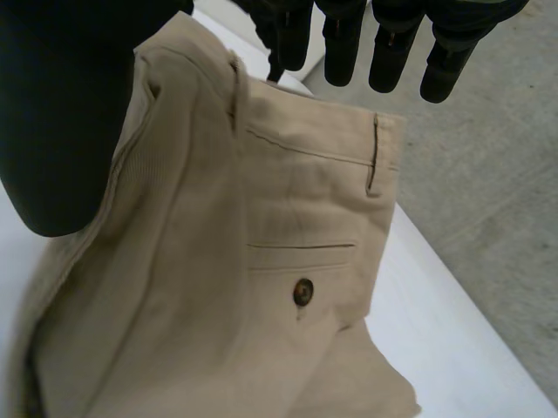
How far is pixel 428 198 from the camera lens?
70.8 cm

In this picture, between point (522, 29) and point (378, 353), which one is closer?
point (378, 353)

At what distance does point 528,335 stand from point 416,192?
32.0 cm

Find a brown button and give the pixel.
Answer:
(303,293)

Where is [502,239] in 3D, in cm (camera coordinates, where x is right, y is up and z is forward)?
(41.0, -6.1, 61.6)

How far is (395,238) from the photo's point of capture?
55.0 centimetres

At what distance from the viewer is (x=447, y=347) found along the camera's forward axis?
40.0 centimetres

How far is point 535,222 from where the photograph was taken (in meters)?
0.59

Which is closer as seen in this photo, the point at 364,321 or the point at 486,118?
the point at 364,321

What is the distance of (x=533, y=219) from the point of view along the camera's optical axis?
23.23 inches

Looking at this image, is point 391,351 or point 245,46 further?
point 245,46

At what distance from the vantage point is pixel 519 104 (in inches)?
24.52

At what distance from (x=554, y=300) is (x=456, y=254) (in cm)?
16.1

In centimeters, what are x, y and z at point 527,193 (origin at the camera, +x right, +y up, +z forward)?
(44.3, 2.2, 59.9)

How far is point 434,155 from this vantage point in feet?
2.33

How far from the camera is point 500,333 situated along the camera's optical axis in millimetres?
600

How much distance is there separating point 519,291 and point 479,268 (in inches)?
2.70

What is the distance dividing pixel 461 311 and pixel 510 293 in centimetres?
13.5
